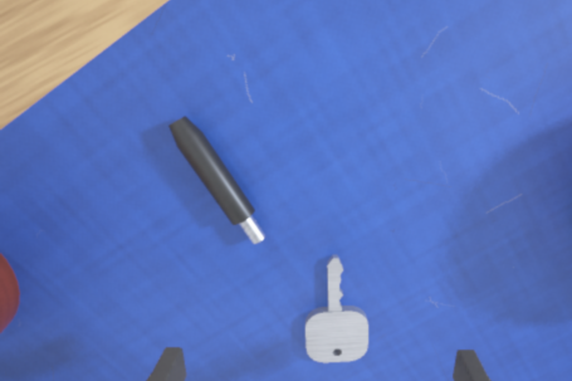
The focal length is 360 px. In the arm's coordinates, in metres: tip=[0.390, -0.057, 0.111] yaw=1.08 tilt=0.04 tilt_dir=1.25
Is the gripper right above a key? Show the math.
Key: pixel (336, 325)
Spot straight below the gripper: (316, 299)
Error right in the image: about 0.007 m
Error up in the image: about -0.010 m
Image right, in the arm's axes = (cos(yaw), sin(yaw)) = (cos(1.08), sin(1.08)) = (0.471, 0.882)
Image up, in the arm's axes = (-sin(yaw), cos(yaw)) = (-0.882, 0.471)
Move = error right * image right + error up * image up = 0.007 * (0.471, 0.882) + (-0.010) * (-0.882, 0.471) = (0.012, 0.001) m
New position = tip + move = (0.390, -0.057) + (0.012, 0.001) = (0.402, -0.056) m
Distance to move = sqrt(0.012^2 + 0.001^2) = 0.012 m
Lined up (within 0.02 m)? 0.012 < 0.02, so yes
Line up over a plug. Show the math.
Plug: pixel (215, 176)
Spot straight below the gripper: (316, 299)
Error right in the image: about -0.035 m
Error up in the image: about 0.056 m
Image right, in the arm's axes = (cos(yaw), sin(yaw)) = (cos(1.08), sin(1.08)) = (0.471, 0.882)
Image up, in the arm's axes = (-sin(yaw), cos(yaw)) = (-0.882, 0.471)
Move = error right * image right + error up * image up = -0.035 * (0.471, 0.882) + 0.056 * (-0.882, 0.471) = (-0.066, -0.004) m
New position = tip + move = (0.390, -0.057) + (-0.066, -0.004) = (0.324, -0.061) m
Distance to move = sqrt((-0.066)^2 + (-0.004)^2) = 0.066 m
Lined up already (within 0.02 m)? 0.066 >= 0.02, so no
